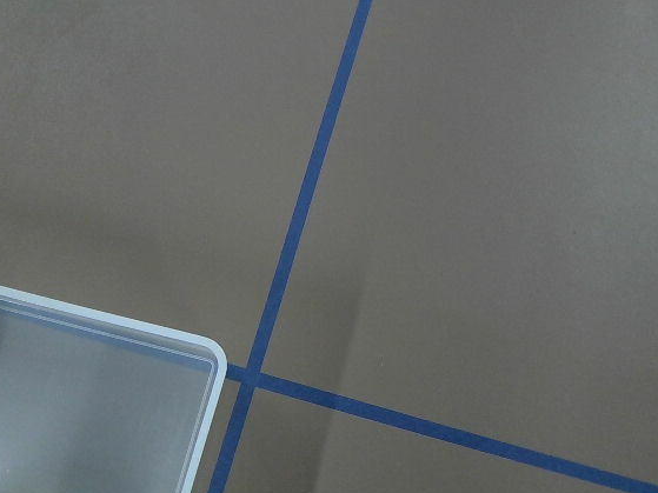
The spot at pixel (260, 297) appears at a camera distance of 38.4cm.
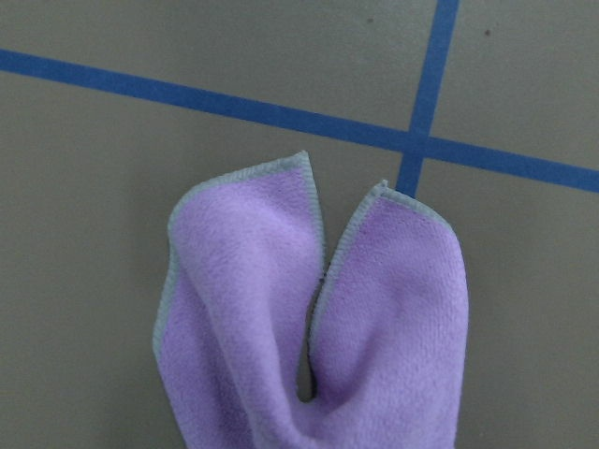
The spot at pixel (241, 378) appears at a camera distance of 15.2cm.
